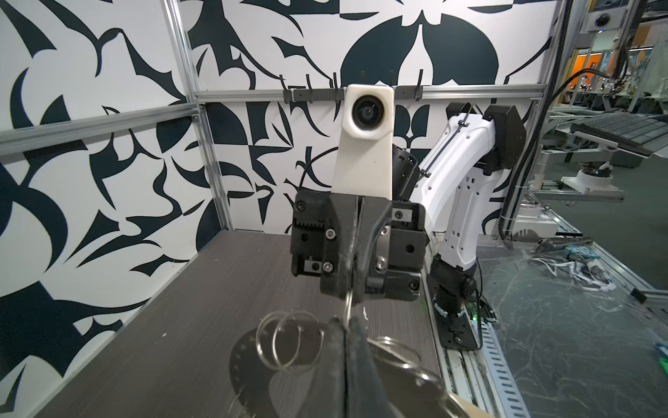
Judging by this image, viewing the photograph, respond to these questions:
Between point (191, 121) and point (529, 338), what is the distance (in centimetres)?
106.5

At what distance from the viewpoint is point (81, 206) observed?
49.1 centimetres

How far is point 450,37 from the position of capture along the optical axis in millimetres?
607

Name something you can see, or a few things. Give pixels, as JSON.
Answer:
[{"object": "flat grey disc", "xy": [249, 365]}]

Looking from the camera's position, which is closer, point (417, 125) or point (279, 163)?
point (417, 125)

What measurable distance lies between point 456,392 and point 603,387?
26.1 centimetres

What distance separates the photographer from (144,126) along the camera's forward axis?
24.09 inches

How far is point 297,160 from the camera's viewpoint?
31.74 inches

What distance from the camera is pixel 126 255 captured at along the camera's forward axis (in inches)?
22.93

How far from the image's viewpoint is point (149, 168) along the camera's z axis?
63.3 cm

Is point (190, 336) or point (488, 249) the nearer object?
point (190, 336)

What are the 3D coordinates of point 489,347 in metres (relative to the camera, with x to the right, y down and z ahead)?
(0.304, 0.285, 0.484)

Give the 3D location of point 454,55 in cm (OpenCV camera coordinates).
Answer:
(29.8, -35.9, 62.2)

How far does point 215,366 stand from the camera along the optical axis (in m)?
0.465

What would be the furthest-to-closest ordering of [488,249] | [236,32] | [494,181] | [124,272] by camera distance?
1. [488,249]
2. [236,32]
3. [124,272]
4. [494,181]

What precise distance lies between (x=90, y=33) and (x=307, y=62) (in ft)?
1.532

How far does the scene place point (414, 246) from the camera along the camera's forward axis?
7.09 inches

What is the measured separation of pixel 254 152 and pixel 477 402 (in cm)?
83.4
